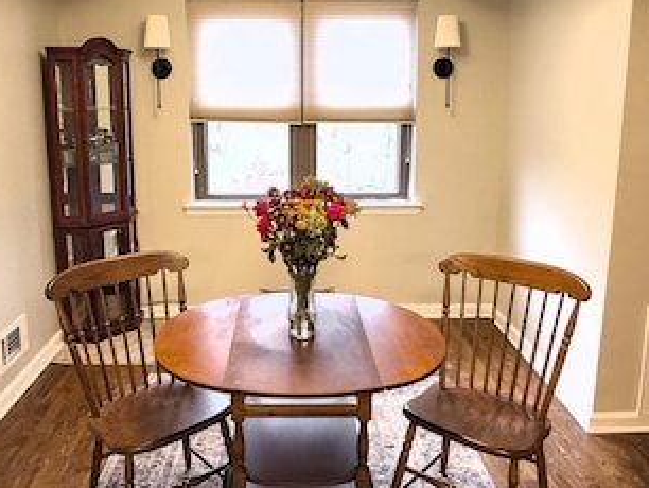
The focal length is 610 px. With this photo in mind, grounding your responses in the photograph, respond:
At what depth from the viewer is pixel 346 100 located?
4.00 m

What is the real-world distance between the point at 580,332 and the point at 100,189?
284 cm

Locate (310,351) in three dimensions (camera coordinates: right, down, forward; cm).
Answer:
(-5, 35, 210)

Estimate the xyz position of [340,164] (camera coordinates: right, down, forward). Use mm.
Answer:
(105, -576, 4229)

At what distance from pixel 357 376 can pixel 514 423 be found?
62 cm

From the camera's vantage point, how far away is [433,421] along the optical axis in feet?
7.06

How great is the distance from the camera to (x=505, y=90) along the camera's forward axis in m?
4.01

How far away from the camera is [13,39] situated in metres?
3.05

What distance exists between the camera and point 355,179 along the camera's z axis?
429 cm

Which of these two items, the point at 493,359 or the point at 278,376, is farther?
the point at 493,359

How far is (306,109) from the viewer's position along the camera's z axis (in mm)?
3994

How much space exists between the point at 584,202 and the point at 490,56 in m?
1.42

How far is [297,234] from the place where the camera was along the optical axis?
6.73ft

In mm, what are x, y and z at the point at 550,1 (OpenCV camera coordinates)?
(1257, -1366, 3295)

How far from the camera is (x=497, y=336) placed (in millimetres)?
4013

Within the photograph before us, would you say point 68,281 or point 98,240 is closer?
point 68,281

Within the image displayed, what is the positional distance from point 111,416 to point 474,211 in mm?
2850

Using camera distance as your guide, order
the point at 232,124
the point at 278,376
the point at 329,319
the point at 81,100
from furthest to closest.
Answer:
the point at 232,124 > the point at 81,100 > the point at 329,319 > the point at 278,376

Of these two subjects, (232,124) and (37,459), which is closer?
(37,459)

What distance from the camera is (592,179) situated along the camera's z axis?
9.57ft

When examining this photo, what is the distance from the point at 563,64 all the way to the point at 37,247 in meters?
3.08

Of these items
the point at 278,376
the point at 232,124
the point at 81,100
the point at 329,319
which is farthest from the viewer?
the point at 232,124

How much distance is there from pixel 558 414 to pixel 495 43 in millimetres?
2313
